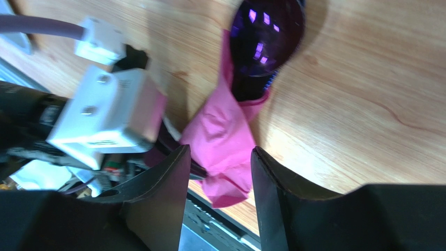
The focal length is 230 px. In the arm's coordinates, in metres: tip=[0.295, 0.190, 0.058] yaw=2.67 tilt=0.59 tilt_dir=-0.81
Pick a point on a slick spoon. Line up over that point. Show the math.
Slick spoon: at (267, 31)
Where the gripper would land: (240, 126)
Offset right in the image ≈ 0.016 m
Offset up in the image ≈ 0.073 m
Image right, in the arm's axes = (cos(yaw), sin(yaw)) = (cos(2.67), sin(2.67)) = (-0.891, 0.454)
Image up, in the arm's axes = (-sin(yaw), cos(yaw)) = (-0.454, -0.891)
Move = offset right · image right + offset up · image up = 0.016 · (-0.891, 0.454) + 0.073 · (-0.454, -0.891) = (-0.047, -0.058) m
New position = tip + move = (0.295, 0.190) + (-0.047, -0.058) = (0.248, 0.132) m
Length of the move = √((-0.047)² + (-0.058)²) = 0.075 m
Lined up before the move (within 0.02 m)? 0.075 ≥ 0.02, so no
